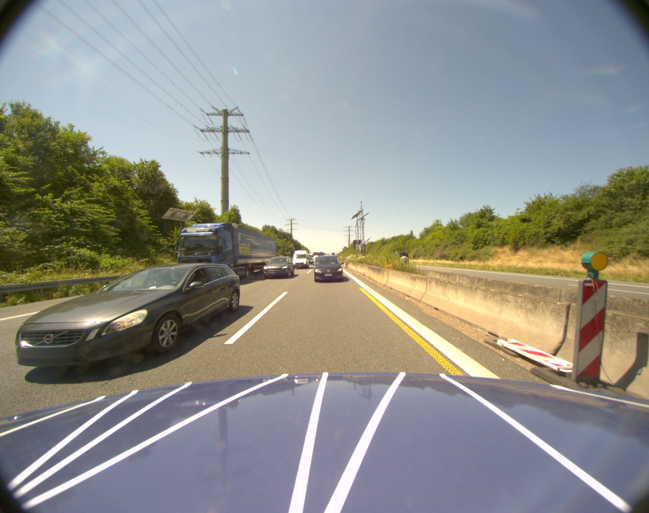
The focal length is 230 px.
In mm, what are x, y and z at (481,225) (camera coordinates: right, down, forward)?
(28424, -6097, 41613)

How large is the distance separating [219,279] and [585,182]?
39.8 metres

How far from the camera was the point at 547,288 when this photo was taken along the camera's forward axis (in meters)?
11.8

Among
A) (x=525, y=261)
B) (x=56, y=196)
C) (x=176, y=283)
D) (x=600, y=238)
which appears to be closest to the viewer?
(x=176, y=283)

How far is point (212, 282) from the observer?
21.0ft

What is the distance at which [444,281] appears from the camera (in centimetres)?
955

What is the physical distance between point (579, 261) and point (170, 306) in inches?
1335

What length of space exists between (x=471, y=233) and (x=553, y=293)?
1477 inches

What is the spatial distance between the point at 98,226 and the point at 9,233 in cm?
587

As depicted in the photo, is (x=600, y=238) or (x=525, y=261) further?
(x=525, y=261)

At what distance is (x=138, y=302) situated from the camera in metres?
4.04

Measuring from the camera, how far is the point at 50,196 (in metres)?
17.3

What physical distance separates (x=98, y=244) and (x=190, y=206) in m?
22.4

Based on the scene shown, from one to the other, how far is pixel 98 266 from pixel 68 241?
7.74 ft

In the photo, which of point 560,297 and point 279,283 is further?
point 279,283

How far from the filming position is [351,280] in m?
15.2

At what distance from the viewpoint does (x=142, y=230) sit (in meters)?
23.1

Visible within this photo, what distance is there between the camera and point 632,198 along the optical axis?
70.6ft

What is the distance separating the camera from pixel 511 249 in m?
33.7

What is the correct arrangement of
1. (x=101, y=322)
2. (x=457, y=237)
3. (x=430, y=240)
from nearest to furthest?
(x=101, y=322), (x=457, y=237), (x=430, y=240)

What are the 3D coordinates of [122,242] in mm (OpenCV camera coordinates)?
(-18243, -1455, 20493)

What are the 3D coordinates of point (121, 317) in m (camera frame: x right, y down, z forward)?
(-3.03, 0.87, 3.38)

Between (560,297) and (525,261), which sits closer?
(560,297)
